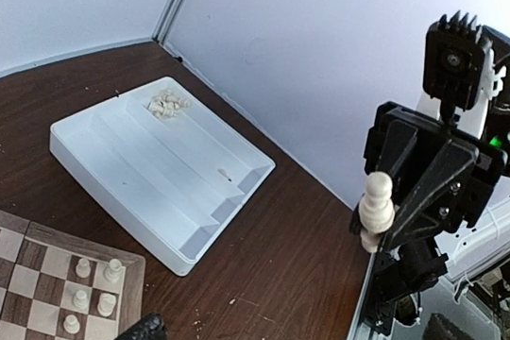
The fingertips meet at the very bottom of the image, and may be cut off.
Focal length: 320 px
Is the board seen at (x=31, y=281) less than 30 inches away from the gripper tips or not? (yes/no)
yes
From the wrist camera view, how far is the white rectangular plastic tray seen at (x=174, y=178) from the fingertips? Roughly is fine.
approximately 16 inches
How far must I translate sideways so my jaws align with the white rook seen at (x=107, y=303)? Roughly is fine.
left: 7 inches
gripper pushed 6 inches where it points... still short of the white rook seen at (x=107, y=303)? (yes/no)
no
how far the pawn seen at (x=375, y=209) from gripper fingers
Roughly is fine.
approximately 3 inches
